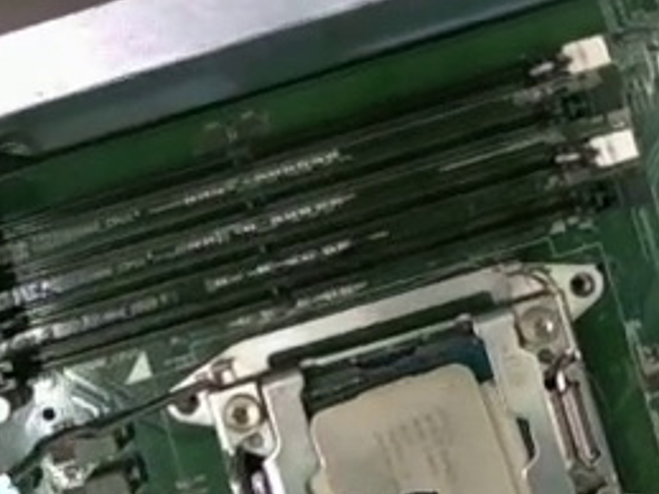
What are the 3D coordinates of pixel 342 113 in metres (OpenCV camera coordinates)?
(0.003, -0.030, 0.227)

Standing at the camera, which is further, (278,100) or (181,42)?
(278,100)

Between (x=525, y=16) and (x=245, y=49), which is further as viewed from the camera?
(x=525, y=16)

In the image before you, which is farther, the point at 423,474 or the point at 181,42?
the point at 423,474

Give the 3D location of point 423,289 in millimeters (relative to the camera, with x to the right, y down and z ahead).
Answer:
(21, 9, 231)

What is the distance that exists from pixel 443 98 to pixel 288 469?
8.9cm

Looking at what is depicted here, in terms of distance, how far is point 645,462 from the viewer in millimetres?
235

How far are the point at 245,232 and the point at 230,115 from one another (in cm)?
2.7

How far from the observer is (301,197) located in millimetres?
229

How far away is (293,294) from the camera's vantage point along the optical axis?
0.758 ft

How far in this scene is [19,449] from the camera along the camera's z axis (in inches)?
9.36

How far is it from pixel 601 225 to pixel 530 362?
0.035 m

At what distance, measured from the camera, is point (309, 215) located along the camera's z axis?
230mm

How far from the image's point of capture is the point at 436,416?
0.226 m

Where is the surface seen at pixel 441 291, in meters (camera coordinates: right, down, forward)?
(0.025, 0.010, 0.231)

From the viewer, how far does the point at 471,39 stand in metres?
0.226

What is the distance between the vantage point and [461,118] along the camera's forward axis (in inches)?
8.89

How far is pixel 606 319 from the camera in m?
0.232

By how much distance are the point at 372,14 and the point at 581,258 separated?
6.16 inches

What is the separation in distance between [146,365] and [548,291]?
93 mm

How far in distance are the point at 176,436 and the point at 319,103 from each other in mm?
83
